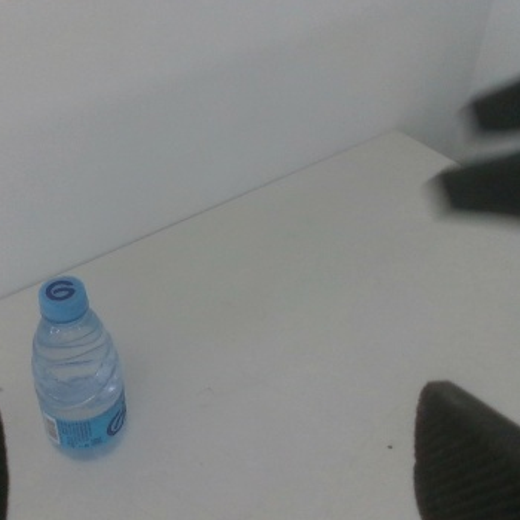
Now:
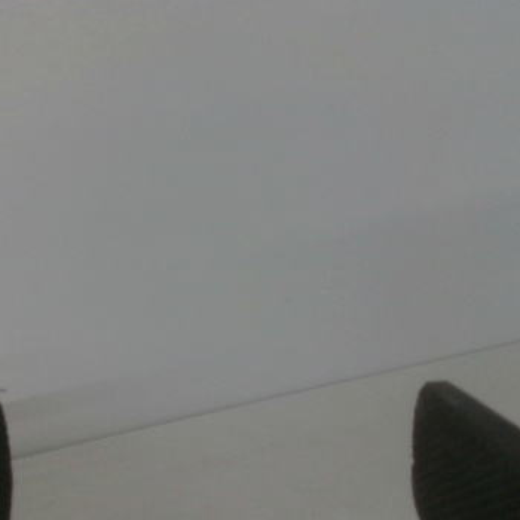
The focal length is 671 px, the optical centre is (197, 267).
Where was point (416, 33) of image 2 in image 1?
out of view
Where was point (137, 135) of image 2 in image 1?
out of view
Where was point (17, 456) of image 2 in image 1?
out of view
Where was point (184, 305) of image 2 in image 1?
out of view
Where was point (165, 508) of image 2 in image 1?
out of view
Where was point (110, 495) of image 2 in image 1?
out of view
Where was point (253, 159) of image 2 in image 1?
out of view
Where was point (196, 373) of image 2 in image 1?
out of view
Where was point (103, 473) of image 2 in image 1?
out of view
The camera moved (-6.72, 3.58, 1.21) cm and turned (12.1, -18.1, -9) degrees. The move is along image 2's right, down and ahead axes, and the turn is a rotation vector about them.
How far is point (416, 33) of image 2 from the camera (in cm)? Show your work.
In image 1: out of view, so can't triangulate
Depth ≈ 53.2 cm
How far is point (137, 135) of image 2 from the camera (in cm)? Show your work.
In image 1: out of view, so can't triangulate
Depth ≈ 51.6 cm
